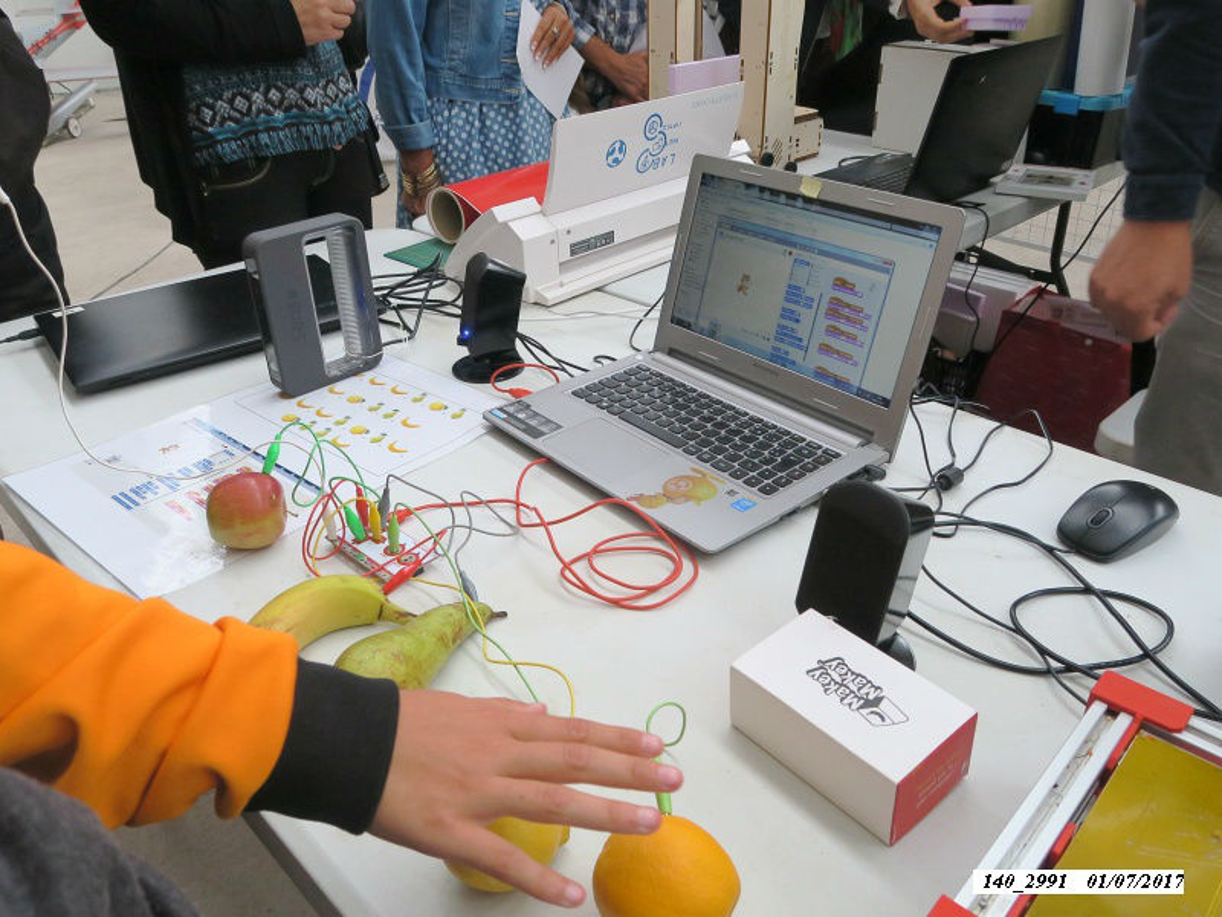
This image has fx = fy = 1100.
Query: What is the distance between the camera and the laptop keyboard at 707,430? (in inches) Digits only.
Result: 36.3
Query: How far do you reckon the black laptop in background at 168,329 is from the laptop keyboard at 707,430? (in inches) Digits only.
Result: 24.0
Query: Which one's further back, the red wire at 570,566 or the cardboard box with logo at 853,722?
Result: red wire
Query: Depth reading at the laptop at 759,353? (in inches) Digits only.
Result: 37.4
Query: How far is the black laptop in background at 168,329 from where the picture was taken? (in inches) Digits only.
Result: 45.8
